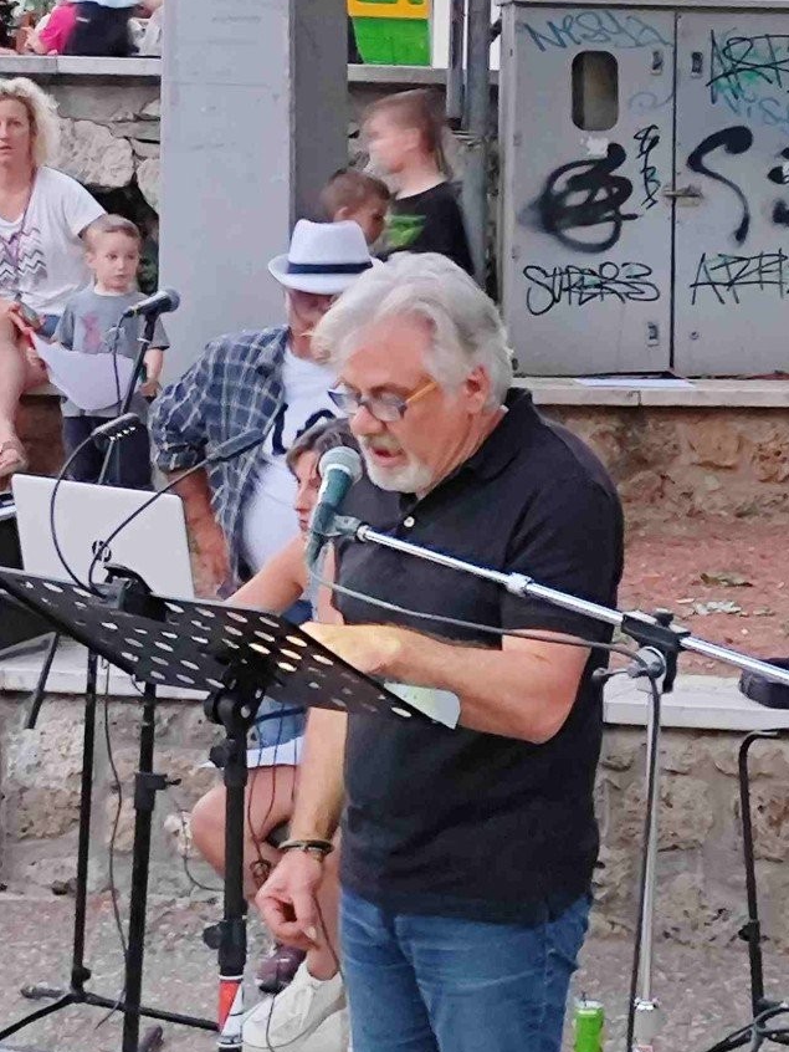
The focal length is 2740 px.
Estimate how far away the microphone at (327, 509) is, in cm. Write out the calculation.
Edges: (339, 444), (316, 574)
True size parallel to the image plane ≈ 17.6 cm
Size in pixels = sqrt((339 - 316)^2 + (574 - 444)^2) = 132 px
Depth = focal length * true size / size in pixels = 2740 * 17.6 / 132 = 365.3 cm
